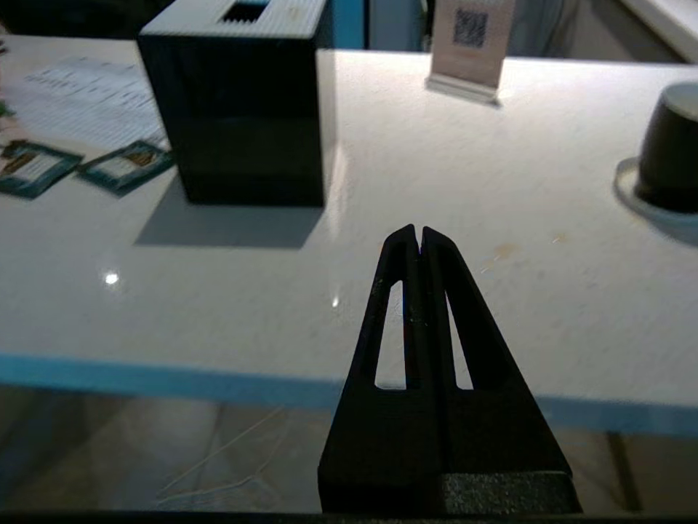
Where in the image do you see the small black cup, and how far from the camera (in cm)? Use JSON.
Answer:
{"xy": [697, 145], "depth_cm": 37.5}

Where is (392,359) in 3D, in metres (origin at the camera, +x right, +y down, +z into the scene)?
(0.030, 0.064, 0.309)

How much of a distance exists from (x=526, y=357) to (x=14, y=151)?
1.625 feet

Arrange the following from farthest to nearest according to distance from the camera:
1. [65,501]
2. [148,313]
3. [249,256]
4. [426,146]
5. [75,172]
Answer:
[65,501]
[426,146]
[75,172]
[249,256]
[148,313]

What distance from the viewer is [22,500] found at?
100.6cm

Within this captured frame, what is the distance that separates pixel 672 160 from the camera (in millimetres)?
396

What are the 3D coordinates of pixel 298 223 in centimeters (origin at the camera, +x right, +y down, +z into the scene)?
(-4.3, -3.3, 41.6)

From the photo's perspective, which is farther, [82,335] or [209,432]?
[209,432]

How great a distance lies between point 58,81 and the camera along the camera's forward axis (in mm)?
666

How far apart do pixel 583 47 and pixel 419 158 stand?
125.4 cm

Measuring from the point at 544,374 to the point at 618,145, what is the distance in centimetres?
33.4

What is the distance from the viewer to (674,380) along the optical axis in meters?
0.295

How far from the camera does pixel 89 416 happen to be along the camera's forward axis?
114.6 centimetres

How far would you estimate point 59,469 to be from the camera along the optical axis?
1.039m

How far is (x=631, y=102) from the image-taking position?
57.7 cm

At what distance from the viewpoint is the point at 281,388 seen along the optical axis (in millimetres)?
310

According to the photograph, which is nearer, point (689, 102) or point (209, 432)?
point (689, 102)

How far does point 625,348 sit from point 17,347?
0.415m
